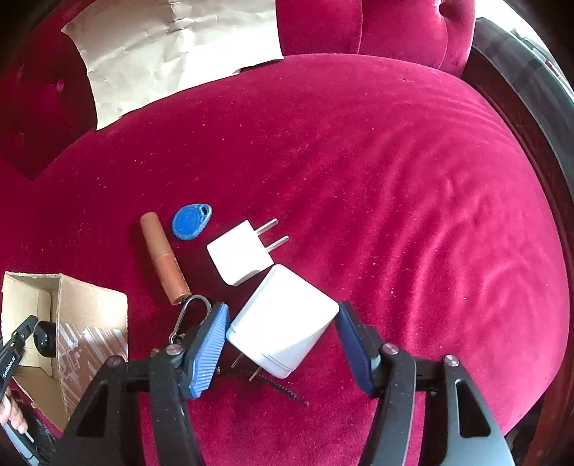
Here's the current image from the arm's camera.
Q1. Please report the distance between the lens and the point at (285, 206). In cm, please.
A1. 15.3 centimetres

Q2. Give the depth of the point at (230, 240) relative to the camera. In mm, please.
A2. 123 millimetres

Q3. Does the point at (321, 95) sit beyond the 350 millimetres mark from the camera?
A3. no

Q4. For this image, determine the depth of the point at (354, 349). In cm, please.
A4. 8.1 centimetres

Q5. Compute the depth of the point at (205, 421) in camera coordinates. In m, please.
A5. 0.113 metres

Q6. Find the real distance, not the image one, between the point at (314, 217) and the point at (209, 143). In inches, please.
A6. 4.7 inches

